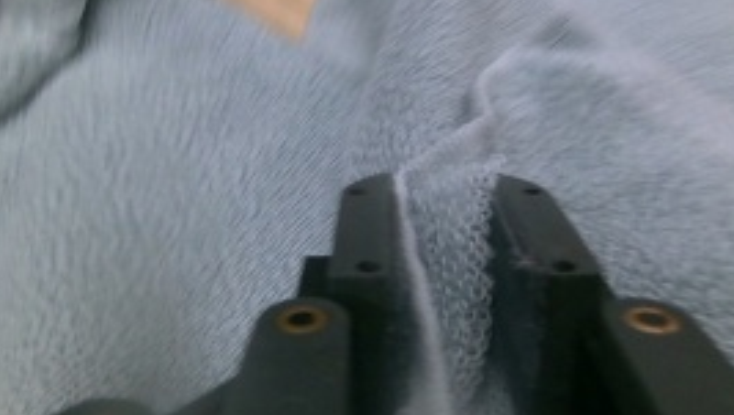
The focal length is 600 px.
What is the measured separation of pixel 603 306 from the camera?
0.075 m

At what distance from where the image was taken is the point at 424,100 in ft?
0.518

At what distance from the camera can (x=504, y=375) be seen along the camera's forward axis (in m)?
0.093

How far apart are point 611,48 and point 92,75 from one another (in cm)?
16.1

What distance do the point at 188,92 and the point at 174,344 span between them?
86 mm

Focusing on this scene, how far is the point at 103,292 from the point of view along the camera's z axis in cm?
14.4

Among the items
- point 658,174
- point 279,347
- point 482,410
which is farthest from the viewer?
point 658,174

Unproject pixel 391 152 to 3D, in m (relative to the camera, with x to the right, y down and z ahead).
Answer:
(0.006, -0.014, 0.148)

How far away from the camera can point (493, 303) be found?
0.317 ft

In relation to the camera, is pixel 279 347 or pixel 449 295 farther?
pixel 449 295

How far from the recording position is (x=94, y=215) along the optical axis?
16.4 centimetres

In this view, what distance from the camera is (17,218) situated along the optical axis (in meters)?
0.167

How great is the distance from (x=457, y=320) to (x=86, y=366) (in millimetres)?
80

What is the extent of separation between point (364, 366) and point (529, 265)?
26 mm

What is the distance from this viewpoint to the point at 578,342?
0.254 ft

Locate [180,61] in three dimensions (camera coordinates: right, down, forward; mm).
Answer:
(-60, -47, 193)

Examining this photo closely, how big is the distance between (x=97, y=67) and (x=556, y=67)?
144 mm

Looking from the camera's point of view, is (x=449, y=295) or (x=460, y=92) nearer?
(x=449, y=295)

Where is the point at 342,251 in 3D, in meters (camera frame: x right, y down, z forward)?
(-0.003, 0.006, 0.085)

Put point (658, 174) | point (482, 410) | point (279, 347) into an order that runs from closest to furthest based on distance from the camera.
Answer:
point (279, 347) → point (482, 410) → point (658, 174)

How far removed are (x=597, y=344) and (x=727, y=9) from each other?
0.151m

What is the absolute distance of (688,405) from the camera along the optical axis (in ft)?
0.188

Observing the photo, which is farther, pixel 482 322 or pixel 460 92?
pixel 460 92
